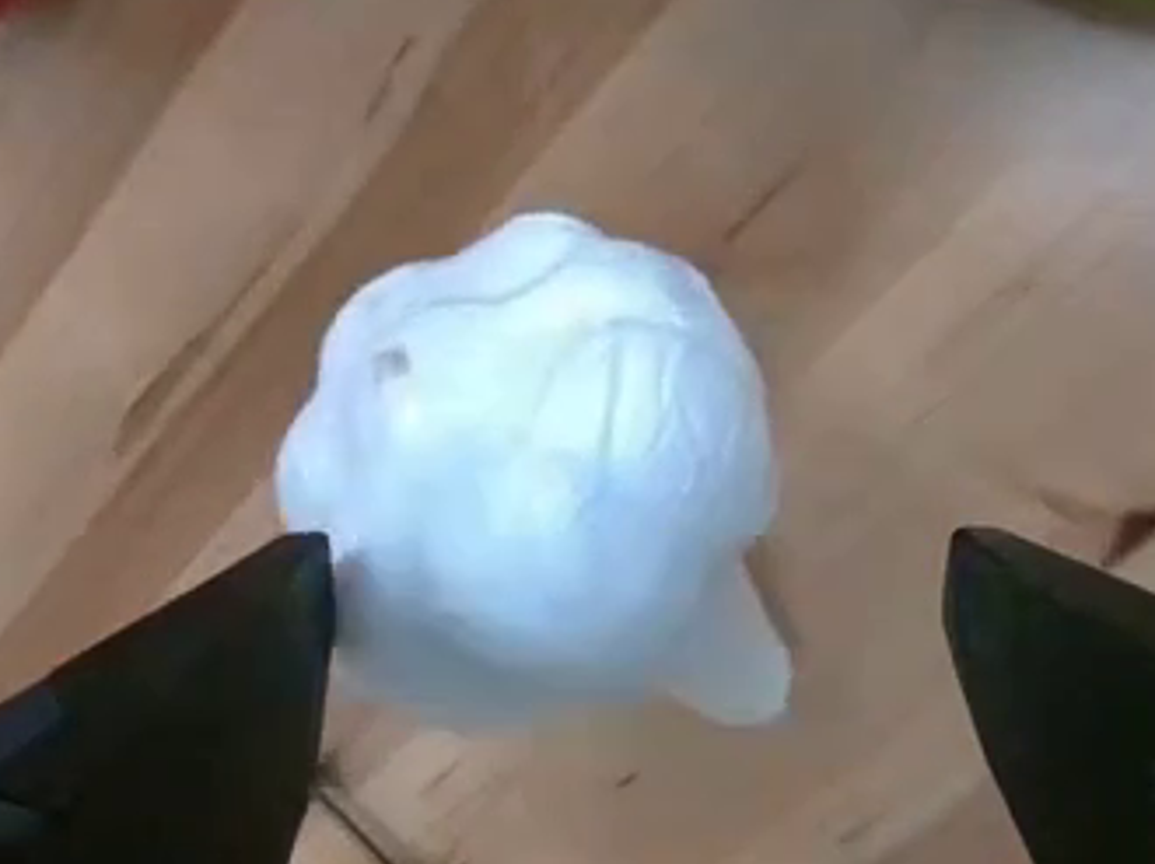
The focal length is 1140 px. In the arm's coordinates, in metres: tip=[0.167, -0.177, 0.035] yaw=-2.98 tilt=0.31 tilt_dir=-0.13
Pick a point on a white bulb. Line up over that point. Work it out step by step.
White bulb: pixel (533, 466)
Spot straight below the gripper: (658, 580)
Error right in the image ≈ -0.011 m
Error up in the image ≈ 0.012 m
Image right, in the arm's axes = (cos(yaw), sin(yaw)) = (cos(-2.98), sin(-2.98)) = (-0.987, -0.161)
Image up, in the arm's axes = (-sin(yaw), cos(yaw)) = (0.161, -0.987)
Move = error right × image right + error up × image up = -0.011 × (-0.987, -0.161) + 0.012 × (0.161, -0.987) = (0.013, -0.010) m
New position = tip + move = (0.167, -0.177) + (0.013, -0.010) = (0.180, -0.187) m
Length of the move = √(0.013² + (-0.010)²) = 0.016 m
Lined up to begin with (within 0.02 m)? 0.016 < 0.02, so yes
